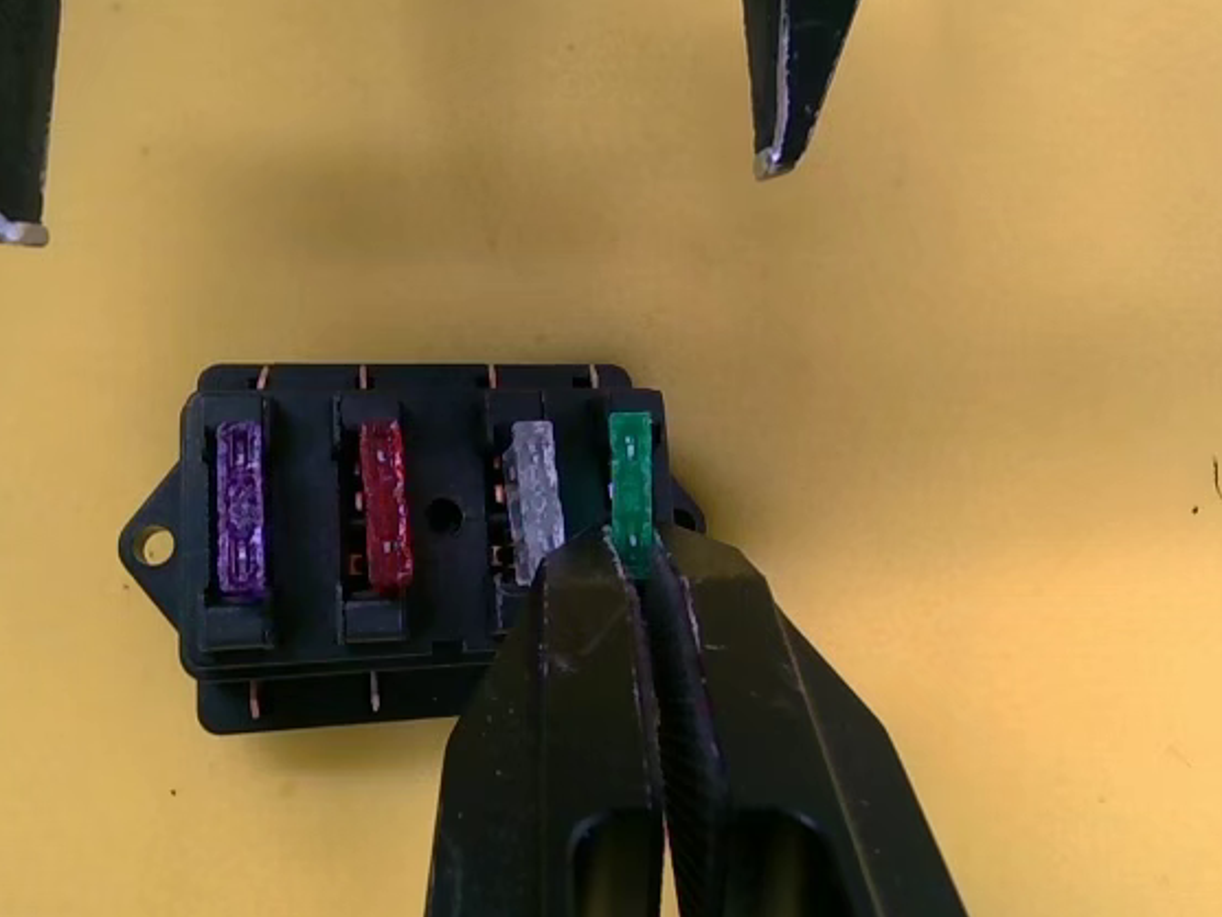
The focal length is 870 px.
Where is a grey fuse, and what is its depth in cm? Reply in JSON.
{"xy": [534, 483], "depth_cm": 11.5}
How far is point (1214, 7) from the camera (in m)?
0.153
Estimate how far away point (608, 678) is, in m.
0.066
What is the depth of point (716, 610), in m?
0.074
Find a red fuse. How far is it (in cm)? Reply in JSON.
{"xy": [387, 474], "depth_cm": 11.3}
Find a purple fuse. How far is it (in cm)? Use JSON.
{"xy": [242, 479], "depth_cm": 10.9}
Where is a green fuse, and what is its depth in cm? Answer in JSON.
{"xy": [628, 470], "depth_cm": 9.9}
